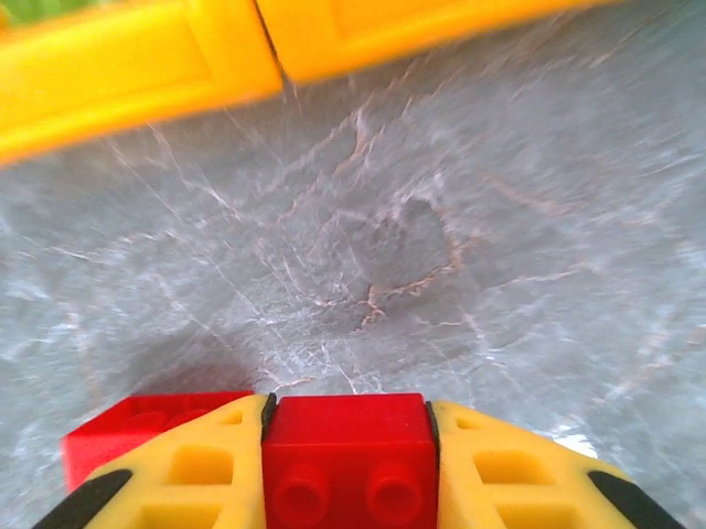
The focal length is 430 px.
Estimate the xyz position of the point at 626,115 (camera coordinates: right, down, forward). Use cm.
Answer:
(8.3, -4.5, 13.3)

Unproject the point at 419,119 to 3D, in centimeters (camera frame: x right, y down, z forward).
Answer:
(2.0, -4.5, 13.8)

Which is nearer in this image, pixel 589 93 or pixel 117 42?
pixel 117 42

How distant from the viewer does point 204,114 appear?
145 mm

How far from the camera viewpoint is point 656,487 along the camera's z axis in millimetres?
140

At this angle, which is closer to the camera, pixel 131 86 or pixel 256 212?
pixel 131 86

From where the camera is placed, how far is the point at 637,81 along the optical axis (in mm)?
132

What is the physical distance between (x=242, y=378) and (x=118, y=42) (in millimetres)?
107

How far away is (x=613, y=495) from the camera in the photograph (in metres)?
0.057

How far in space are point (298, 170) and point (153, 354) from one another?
0.273ft

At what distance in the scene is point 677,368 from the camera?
137 mm

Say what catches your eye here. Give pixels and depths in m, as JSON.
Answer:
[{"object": "orange bins", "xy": [132, 67], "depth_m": 0.106}]

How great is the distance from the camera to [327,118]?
0.141 m

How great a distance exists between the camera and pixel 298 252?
0.477ft

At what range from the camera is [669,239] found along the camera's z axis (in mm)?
134

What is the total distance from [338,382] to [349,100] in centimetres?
9.4

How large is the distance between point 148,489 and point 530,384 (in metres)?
0.120
